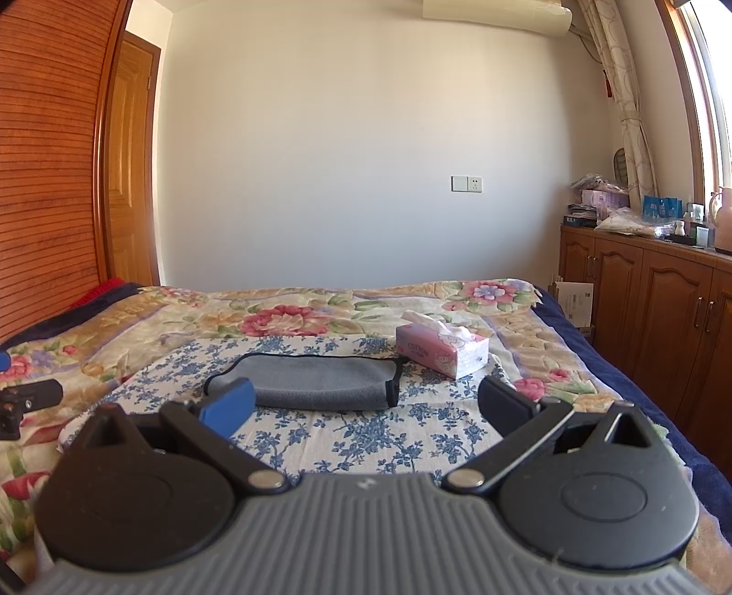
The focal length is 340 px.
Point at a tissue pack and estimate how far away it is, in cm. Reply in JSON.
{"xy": [453, 356], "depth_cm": 52.7}
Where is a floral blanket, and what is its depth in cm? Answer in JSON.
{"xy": [435, 428], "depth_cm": 41.1}
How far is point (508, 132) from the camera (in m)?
1.607
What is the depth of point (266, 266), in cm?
191.6
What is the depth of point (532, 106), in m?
1.542
